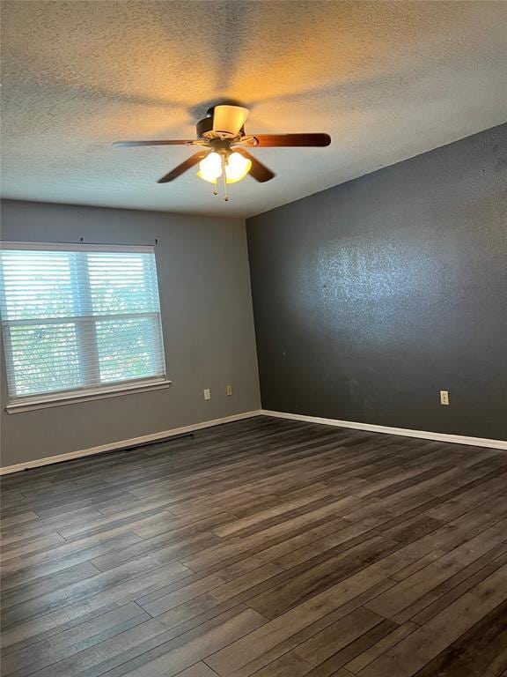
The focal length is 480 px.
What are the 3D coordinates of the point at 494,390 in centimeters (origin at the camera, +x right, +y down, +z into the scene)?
(181, 39, 361)

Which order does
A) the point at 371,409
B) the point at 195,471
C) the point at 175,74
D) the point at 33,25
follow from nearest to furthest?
the point at 33,25 < the point at 175,74 < the point at 195,471 < the point at 371,409

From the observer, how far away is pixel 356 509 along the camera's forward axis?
272 centimetres

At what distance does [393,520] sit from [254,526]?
29.3 inches

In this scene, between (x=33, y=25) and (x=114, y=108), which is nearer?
(x=33, y=25)

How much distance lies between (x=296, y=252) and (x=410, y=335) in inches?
63.1

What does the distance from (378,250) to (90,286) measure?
2.70 metres

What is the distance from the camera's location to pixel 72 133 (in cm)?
289

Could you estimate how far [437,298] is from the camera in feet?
12.8

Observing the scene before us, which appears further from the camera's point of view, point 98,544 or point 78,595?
point 98,544

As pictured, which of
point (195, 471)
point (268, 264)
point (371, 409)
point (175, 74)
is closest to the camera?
point (175, 74)

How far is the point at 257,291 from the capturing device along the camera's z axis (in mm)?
5664

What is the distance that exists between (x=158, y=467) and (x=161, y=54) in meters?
2.93

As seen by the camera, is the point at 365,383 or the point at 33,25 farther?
the point at 365,383

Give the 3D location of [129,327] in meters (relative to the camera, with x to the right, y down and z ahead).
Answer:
(-1.24, -0.11, 4.80)

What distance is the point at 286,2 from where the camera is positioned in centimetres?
186

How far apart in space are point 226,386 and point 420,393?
7.28 ft

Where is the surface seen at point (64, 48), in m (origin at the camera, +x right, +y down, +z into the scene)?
(-0.80, -1.22, 2.03)

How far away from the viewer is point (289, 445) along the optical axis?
4.25m

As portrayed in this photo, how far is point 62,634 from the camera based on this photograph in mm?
1819

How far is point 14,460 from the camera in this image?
412 centimetres

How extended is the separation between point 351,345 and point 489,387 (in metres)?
1.34

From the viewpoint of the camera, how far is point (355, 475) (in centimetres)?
331
